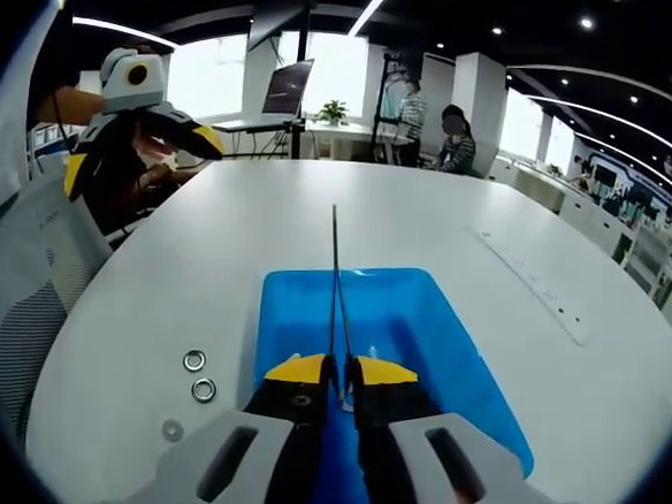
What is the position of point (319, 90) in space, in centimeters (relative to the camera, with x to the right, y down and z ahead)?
(-31.1, -282.5, 357.8)

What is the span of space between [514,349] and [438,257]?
15.9 centimetres

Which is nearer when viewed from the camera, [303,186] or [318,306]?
[318,306]

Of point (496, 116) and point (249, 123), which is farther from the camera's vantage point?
point (496, 116)

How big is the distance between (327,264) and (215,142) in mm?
177

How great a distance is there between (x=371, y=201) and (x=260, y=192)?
214 millimetres

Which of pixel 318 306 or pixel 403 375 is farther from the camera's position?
pixel 318 306

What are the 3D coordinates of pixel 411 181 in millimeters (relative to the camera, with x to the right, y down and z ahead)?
(207, -195, 628)

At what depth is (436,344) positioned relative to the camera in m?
0.15

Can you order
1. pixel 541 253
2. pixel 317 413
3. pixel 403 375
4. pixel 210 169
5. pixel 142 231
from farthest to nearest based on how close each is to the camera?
1. pixel 210 169
2. pixel 541 253
3. pixel 142 231
4. pixel 403 375
5. pixel 317 413

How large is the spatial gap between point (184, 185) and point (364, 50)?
4.53m

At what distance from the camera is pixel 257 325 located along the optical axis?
0.613 feet

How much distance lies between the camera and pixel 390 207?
432 millimetres

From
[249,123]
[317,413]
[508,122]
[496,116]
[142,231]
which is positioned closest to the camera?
[317,413]

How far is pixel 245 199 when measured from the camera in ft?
1.36

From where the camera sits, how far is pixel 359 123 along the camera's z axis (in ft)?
13.03

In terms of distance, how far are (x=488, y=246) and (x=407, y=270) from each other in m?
0.25

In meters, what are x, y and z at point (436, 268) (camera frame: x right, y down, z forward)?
(0.122, 0.021, 0.277)

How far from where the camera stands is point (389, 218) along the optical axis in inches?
15.43

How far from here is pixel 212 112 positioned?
3493 millimetres

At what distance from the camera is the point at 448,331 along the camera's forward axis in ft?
0.46

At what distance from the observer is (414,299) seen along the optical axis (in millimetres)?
182

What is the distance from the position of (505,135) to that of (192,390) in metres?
5.55
